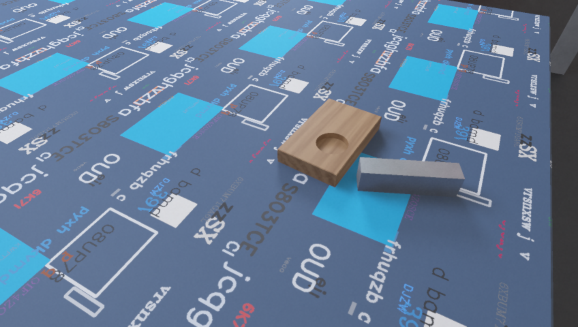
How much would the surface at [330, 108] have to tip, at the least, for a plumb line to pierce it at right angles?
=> 0°.
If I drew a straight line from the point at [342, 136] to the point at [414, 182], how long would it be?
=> 6 cm.
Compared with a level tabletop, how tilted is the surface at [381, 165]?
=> 0°.
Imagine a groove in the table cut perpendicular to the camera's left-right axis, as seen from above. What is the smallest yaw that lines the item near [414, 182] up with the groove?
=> 85°.
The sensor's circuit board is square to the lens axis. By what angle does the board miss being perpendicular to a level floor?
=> 44°.
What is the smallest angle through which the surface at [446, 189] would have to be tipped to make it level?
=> 90°.
